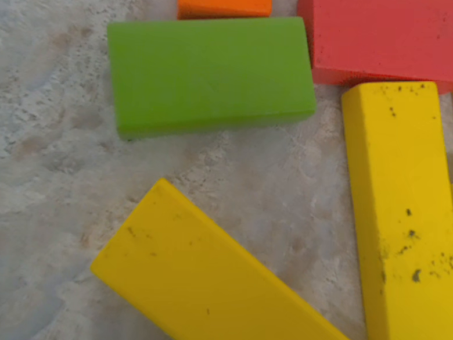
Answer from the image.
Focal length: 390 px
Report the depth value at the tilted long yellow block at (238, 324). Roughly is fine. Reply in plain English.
104 millimeters.
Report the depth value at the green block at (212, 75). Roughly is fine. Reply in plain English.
112 millimeters.
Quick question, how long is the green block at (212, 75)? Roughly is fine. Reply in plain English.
Looks like 58 millimeters.
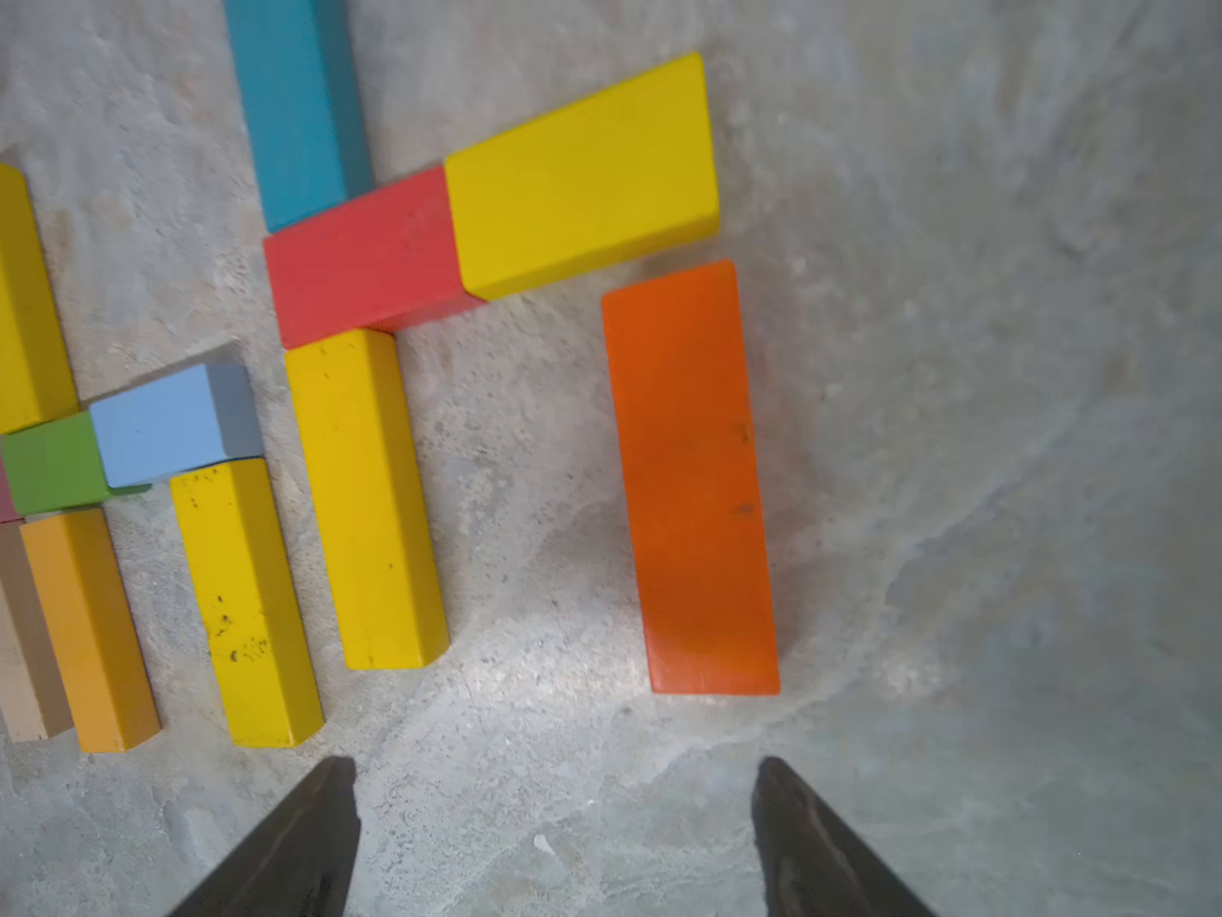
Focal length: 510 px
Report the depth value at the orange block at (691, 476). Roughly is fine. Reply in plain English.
113 millimeters.
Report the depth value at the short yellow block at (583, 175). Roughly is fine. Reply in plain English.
116 millimeters.
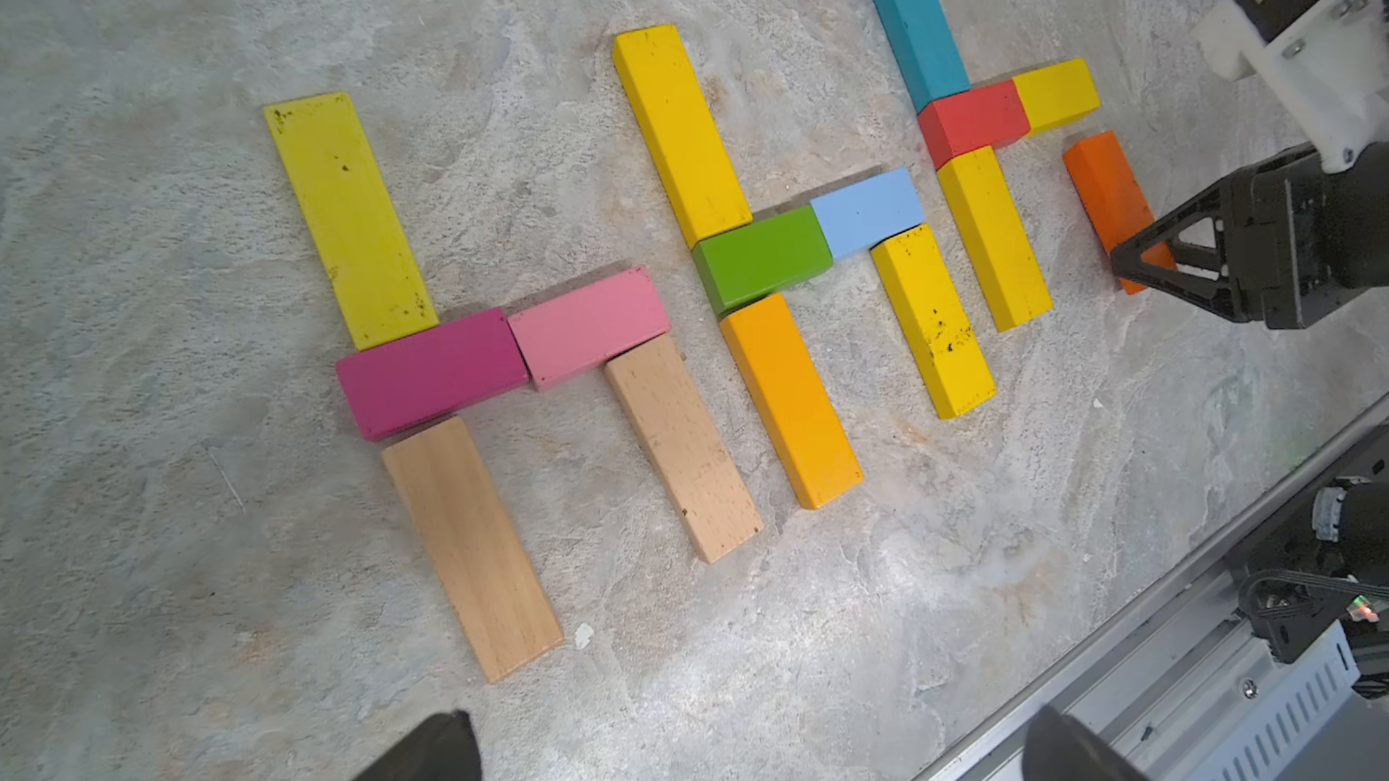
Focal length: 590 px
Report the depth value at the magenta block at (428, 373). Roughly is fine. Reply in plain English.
223 millimeters.
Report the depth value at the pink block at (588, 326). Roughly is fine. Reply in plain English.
247 millimeters.
